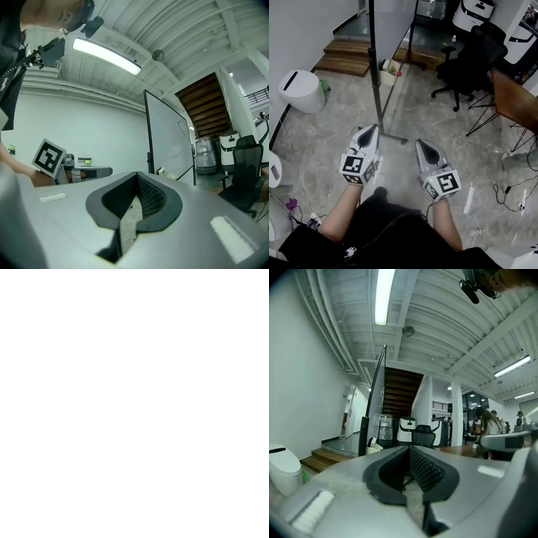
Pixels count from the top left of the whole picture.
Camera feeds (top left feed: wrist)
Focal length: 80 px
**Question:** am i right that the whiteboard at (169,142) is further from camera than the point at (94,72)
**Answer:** Nope.

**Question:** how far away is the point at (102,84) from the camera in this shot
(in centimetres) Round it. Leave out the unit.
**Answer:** 180

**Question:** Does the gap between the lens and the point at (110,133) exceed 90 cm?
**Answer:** Yep.

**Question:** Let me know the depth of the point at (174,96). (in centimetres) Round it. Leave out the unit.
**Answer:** 201

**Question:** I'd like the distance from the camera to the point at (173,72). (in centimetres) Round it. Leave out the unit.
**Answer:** 146

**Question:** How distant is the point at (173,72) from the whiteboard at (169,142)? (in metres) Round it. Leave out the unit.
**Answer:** 1.80

